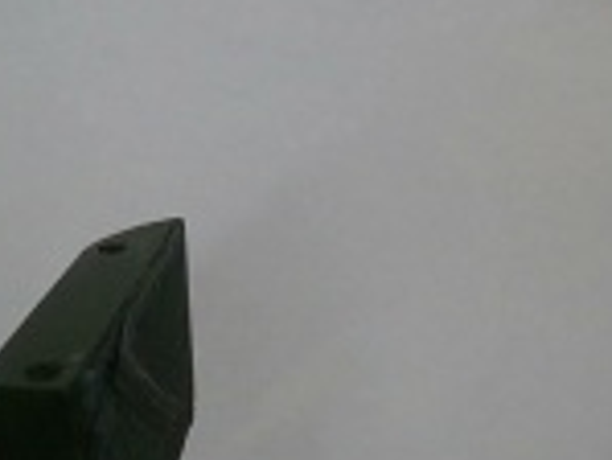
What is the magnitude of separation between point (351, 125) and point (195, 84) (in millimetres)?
37

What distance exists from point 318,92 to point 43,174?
6.6cm

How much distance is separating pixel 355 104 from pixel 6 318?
93 millimetres

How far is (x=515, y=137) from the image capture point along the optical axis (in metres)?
0.219

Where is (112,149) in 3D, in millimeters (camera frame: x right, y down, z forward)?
(-40, -16, 189)

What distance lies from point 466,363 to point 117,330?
116 mm

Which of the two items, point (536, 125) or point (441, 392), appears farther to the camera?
point (536, 125)

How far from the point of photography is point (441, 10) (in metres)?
0.234

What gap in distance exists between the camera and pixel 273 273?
0.184m

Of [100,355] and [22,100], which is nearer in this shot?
[100,355]

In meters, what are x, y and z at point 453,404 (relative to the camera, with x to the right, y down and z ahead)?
(0.030, 0.036, 0.179)

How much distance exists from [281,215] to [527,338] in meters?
0.060

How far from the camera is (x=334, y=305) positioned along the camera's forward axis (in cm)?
18.3

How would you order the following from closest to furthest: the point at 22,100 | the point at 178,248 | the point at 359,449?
1. the point at 178,248
2. the point at 359,449
3. the point at 22,100

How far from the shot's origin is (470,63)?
0.745 ft

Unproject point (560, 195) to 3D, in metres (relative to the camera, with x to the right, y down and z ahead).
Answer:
(0.062, -0.008, 0.213)

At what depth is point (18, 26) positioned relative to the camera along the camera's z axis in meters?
0.198

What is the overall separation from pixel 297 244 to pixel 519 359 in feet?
0.176

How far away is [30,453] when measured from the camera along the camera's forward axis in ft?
0.235

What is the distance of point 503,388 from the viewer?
18.4cm

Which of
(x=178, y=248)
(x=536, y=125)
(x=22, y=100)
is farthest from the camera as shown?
(x=536, y=125)

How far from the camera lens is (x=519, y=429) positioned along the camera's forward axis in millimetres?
180
